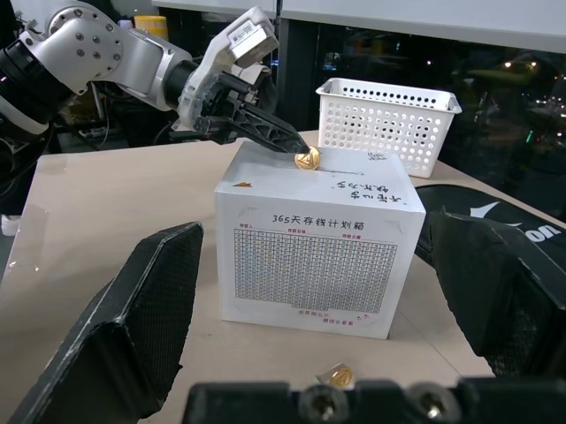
Would you say the gold coin located at (x=307, y=158) lies more than 10 cm from where the camera is? Return a boolean.
Answer:
true
How far from the camera would you say the spot at pixel (x=522, y=272) is (cm)?
Answer:
About 6.5 cm from the camera.
Range to the spot at pixel (x=224, y=227) (cm)?
Answer:
The camera is 27.6 cm from the spot at pixel (x=224, y=227).
Quick one: depth of the spot at pixel (x=134, y=305) (cm)?
Answer:
Its depth is about 6.3 cm.
Out of the spot at pixel (x=437, y=103) and the spot at pixel (x=45, y=133), which is closer in?
Answer:
the spot at pixel (x=45, y=133)
How much distance lies between the spot at pixel (x=224, y=227) and the gold coin located at (x=307, y=158), point to point (cm)?
Answer:
9.5 cm or so.
